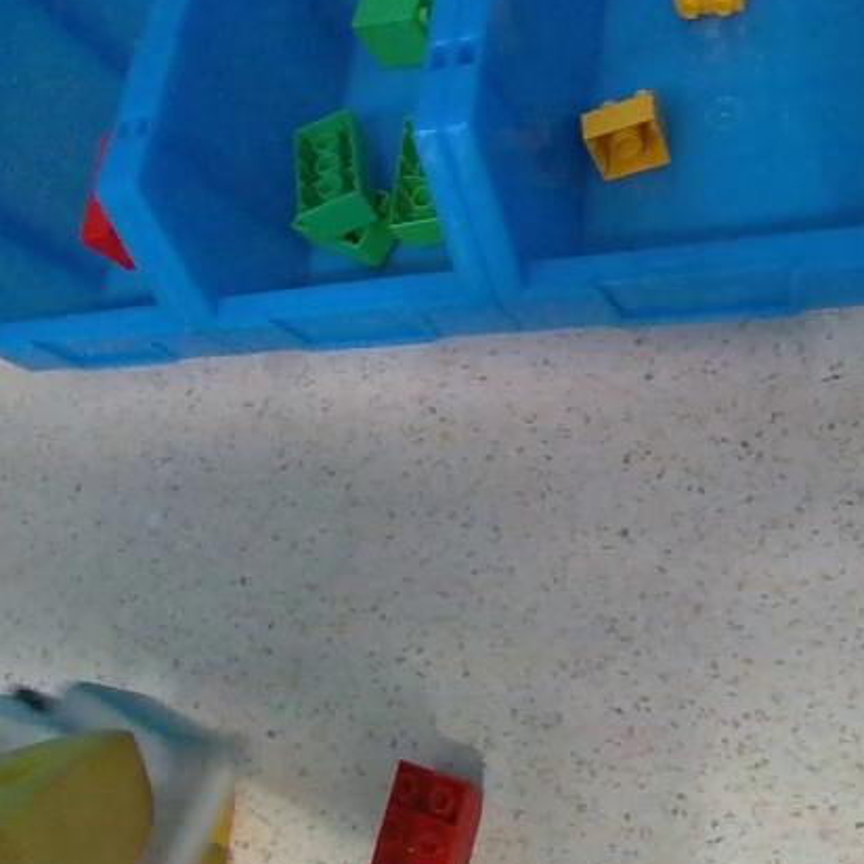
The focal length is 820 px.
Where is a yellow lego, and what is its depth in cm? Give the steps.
Position in the image: (623, 131)
Endpoints: (615, 104), (634, 173)
Size in the image = √((634 − 615)² + (173 − 104)²) = 72 px
True size ≈ 3.3 cm
Depth = focal length × true size / size in the image = 820 × 3.3 / 72 = 37.6 cm
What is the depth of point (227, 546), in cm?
40.2
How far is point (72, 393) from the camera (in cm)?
47.9
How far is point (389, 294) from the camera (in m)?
0.34
